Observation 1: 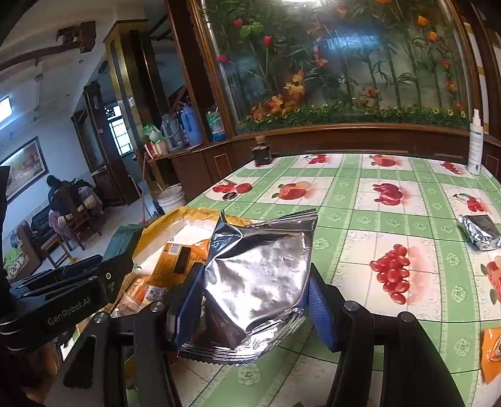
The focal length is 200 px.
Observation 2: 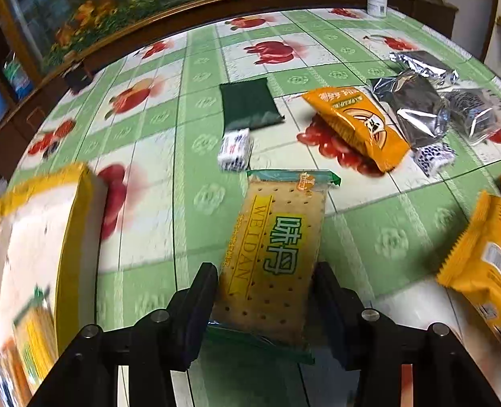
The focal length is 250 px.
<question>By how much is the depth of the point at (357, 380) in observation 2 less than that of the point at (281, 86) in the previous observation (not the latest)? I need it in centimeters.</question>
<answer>108.2 cm.</answer>
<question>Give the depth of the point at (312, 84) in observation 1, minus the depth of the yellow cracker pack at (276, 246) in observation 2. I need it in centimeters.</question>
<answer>96.2 cm.</answer>
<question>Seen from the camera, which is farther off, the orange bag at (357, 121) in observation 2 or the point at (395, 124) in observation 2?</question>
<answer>The point at (395, 124) in observation 2.</answer>
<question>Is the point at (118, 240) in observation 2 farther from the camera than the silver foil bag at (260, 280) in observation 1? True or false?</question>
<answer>True.</answer>
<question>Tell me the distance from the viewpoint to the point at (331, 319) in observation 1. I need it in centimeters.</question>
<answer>6.5 cm.</answer>
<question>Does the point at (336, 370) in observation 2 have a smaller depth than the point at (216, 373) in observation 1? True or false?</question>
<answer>True.</answer>
